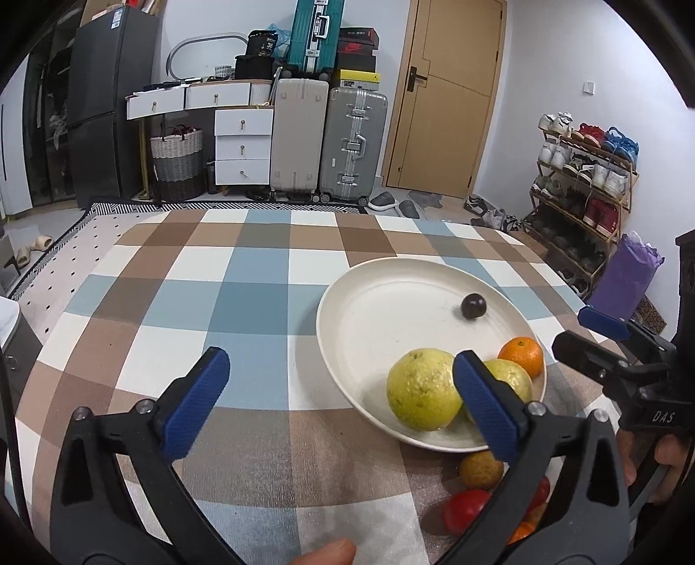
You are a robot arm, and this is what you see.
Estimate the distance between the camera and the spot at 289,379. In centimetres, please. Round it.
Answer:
17 cm.
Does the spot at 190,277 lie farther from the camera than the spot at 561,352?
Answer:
Yes.
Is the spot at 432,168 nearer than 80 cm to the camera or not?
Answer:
No.
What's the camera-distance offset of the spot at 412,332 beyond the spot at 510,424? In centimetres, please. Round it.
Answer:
16 cm.
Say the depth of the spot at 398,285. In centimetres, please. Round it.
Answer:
26 cm.
